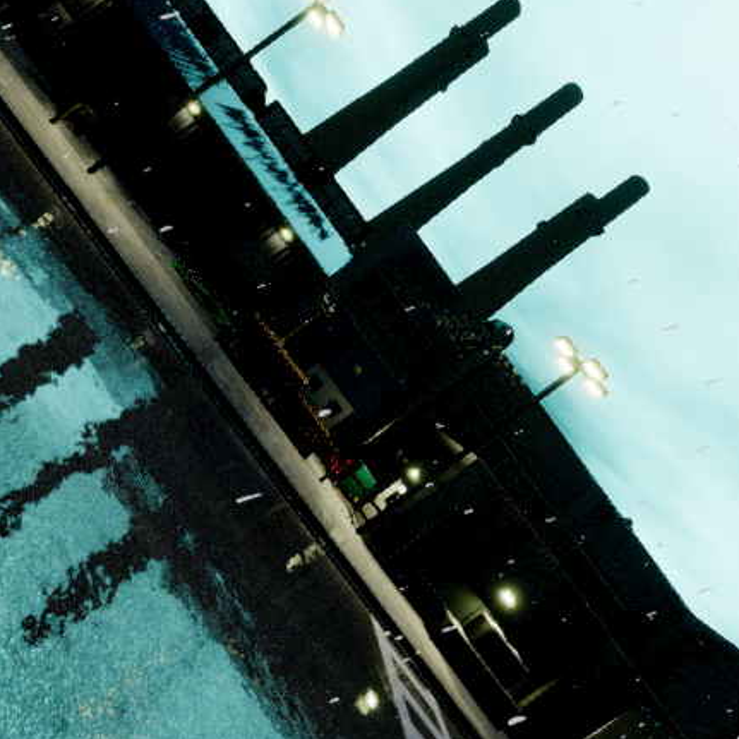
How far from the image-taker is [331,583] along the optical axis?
42.8 ft

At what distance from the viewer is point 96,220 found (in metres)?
13.4

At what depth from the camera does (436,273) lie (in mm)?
27348

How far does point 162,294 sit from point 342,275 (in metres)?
12.4

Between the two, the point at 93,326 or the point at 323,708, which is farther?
the point at 93,326

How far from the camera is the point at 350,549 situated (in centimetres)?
1656

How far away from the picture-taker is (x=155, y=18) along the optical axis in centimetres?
2683

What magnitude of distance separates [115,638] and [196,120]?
33.0m

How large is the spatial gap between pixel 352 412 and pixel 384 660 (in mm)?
15163

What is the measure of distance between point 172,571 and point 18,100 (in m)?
14.9

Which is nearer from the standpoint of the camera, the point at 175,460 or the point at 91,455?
the point at 91,455

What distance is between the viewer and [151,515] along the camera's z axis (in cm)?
670

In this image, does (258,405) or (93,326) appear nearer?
(93,326)

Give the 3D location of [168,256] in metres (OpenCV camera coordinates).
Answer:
(-9.09, -5.12, 23.40)

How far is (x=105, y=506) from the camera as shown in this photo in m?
5.80

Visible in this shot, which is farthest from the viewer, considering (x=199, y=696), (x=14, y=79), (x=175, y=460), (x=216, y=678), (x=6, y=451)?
(x=14, y=79)

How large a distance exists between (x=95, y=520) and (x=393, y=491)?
1776cm

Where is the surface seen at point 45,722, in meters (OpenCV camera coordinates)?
(-2.12, 2.28, 3.52)

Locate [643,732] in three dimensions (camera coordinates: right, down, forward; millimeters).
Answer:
(6595, 8873, 15444)

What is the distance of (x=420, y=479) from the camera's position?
859 inches

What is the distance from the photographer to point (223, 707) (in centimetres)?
564

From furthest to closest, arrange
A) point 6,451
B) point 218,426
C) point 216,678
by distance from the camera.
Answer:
point 218,426
point 216,678
point 6,451

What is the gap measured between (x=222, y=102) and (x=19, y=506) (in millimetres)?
29563
